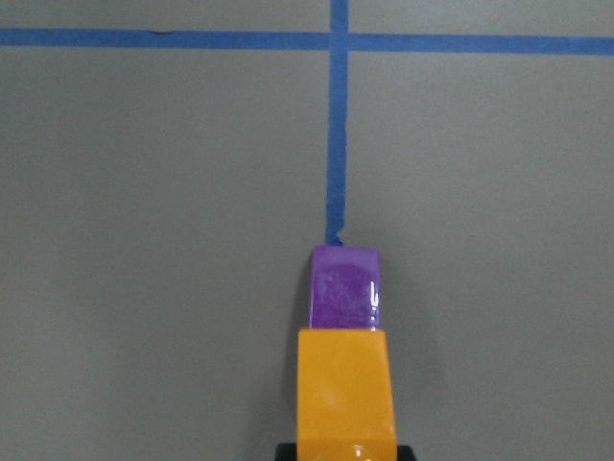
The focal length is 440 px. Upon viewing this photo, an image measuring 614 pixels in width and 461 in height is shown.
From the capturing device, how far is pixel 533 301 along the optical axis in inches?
8.83

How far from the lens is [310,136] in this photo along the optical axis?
23.3 cm

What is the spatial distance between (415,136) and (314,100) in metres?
0.057

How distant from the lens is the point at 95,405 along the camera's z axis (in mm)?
222

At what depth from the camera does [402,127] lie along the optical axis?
23.3 centimetres

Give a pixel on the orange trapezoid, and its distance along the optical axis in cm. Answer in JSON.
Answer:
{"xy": [345, 389], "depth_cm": 14.8}

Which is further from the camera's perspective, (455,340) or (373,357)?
(455,340)

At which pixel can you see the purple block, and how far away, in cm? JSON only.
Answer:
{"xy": [342, 286], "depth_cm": 19.6}

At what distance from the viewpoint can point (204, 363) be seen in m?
0.223

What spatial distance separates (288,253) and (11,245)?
0.472ft

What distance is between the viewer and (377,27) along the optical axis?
0.781 feet

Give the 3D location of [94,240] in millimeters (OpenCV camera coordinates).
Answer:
(-110, 6, 229)

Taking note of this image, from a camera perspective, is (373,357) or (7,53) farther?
(7,53)

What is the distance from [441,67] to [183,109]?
13.9 cm

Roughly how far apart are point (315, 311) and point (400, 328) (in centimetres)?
5.6

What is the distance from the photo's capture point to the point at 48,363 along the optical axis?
224mm

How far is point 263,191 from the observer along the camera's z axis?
0.231 meters

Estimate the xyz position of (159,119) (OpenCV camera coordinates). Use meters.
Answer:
(-0.079, -0.058, 0.235)
